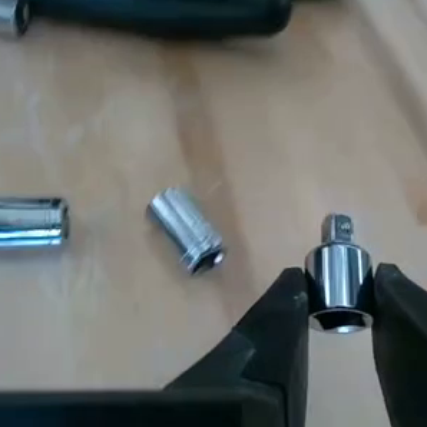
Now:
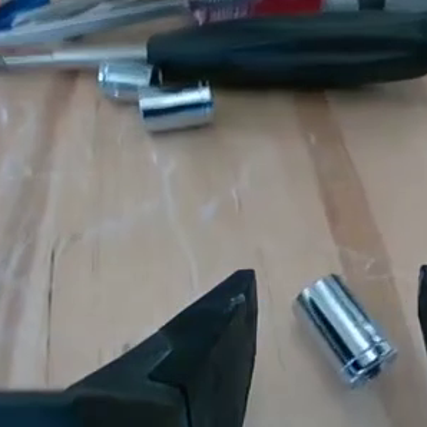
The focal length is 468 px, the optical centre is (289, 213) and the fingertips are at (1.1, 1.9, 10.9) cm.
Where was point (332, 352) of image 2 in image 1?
[174, 247]
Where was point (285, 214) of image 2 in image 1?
[145, 143]
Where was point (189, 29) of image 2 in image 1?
out of view
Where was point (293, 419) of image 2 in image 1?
[140, 299]
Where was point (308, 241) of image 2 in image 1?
[163, 166]
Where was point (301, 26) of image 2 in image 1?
out of view
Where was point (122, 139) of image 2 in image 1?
out of view
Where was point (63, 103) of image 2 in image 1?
out of view
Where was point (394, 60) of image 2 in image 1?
[246, 19]
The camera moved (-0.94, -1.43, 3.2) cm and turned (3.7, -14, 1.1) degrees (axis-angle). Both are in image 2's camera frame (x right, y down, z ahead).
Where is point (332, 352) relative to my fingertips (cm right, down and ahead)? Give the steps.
Match in image 1: (174, 247)
Lens distortion: small
With the camera's turn undone = (174, 247) rotated by (-3.7, 14, -1.1) degrees = (291, 277)
Disparity in y = 277 − 352 = -75 px
Pixels from centre = 277 − 213 = 64 px
Depth = (focal length × move down − pixels from centre × move ahead) ÷ disparity = (468 × (-1.43) − 64 × 3.2) ÷ (-75) = (-669.24 − 204.8) ÷ (-75) = -874.04 ÷ (-75) = 11.7 cm
Right of the camera = (x − centre x) × depth ÷ focal length = (332 − 289) × 11.7 ÷ 468 = 1.1 cm
Down from the camera = (y − centre y) × depth ÷ focal length = (352 − 213) × 11.7 ÷ 468 = 3.5 cm
Offset = (right, down, depth) − fingertips = (1.1, 3.5, 11.7) − (1.1, 1.9, 10.9) = (0.0, 1.6, 0.8) cm
Is that point where the fingertips would close? no
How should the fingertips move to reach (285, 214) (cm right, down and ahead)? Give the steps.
Match in image 1: (145, 143)
Lens distortion: small
With the camera's turn undone = (145, 143) rotated by (-3.7, 14, -1.1) degrees = (263, 178)
Disparity in y = 178 − 214 = -36 px
Pixels from centre = 178 − 213 = -35 px
Depth = (focal length × move down − pixels from centre × move ahead) ÷ disparity = (468 × (-1.43) − (-35) × 3.2) ÷ (-36) = (-669.24 − (-112)) ÷ (-36) = -557.24 ÷ (-36) = 15.5 cm
Right of the camera = (x − centre x) × depth ÷ focal length = (285 − 289) × 15.5 ÷ 468 = -0.1 cm
Down from the camera = (y − centre y) × depth ÷ focal length = (214 − 213) × 15.5 ÷ 468 = 0.0 cm
Offset = (right, down, depth) − fingertips = (-0.1, 0.0, 15.5) − (1.1, 1.9, 10.9) = (-1.2, -1.9, 4.6) cm
Is that point where the fingertips would close? no
